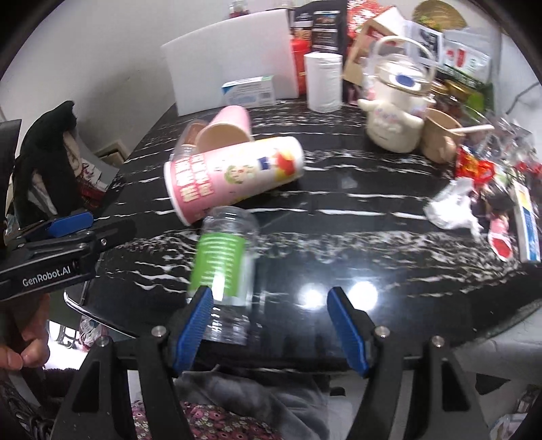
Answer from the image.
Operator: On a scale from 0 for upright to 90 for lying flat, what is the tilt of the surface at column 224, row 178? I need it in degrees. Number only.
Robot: 37
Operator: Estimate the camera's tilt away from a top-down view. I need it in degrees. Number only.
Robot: 36
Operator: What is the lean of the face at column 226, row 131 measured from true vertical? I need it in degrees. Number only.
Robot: 6
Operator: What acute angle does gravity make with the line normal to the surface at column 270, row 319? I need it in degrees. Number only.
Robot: 0
